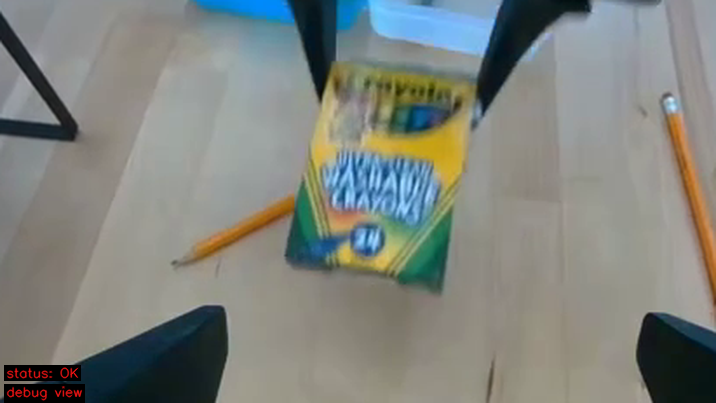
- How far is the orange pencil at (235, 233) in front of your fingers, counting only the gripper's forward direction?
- 0.224 m.
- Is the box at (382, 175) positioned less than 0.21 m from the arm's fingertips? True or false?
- True.
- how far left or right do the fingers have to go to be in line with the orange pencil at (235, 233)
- Left by 0.099 m.
